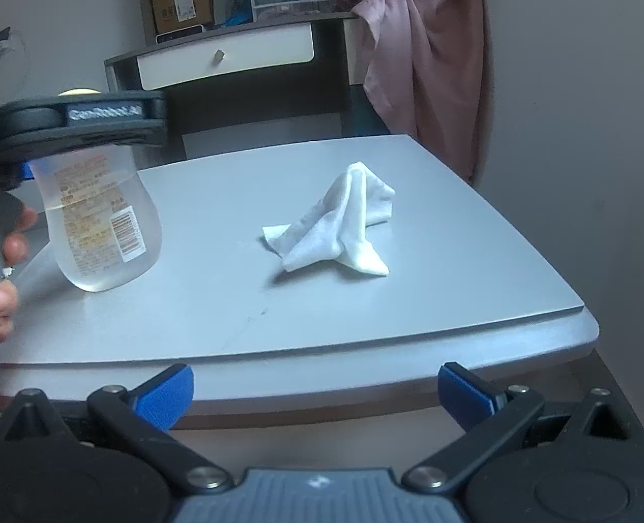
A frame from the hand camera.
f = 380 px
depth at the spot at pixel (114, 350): 0.167 meters
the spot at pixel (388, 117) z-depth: 1.136 meters
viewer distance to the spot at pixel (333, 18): 1.016 meters
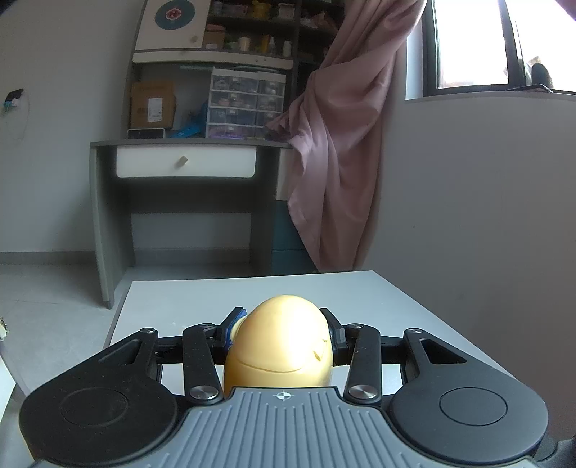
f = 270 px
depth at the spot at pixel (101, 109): 1.195 meters
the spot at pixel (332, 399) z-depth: 0.060 meters
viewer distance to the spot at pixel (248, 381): 0.086 meters
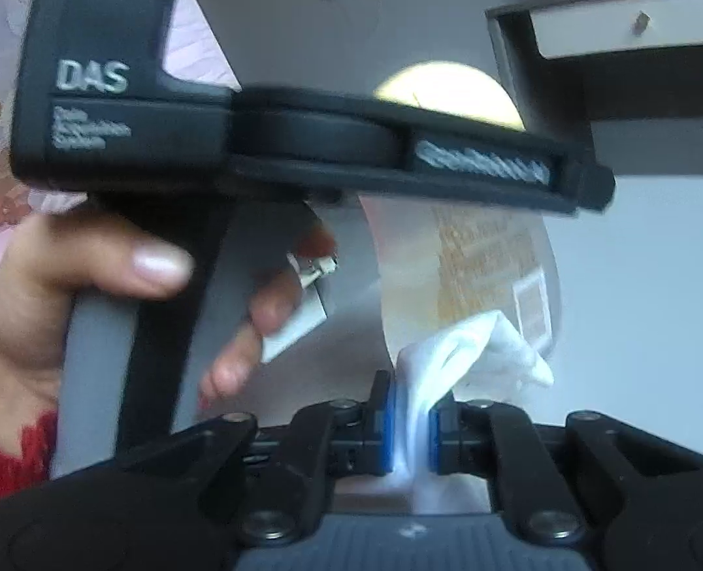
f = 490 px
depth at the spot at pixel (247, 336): 0.160 meters
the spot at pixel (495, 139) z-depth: 0.108 meters
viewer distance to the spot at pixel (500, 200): 0.117 meters
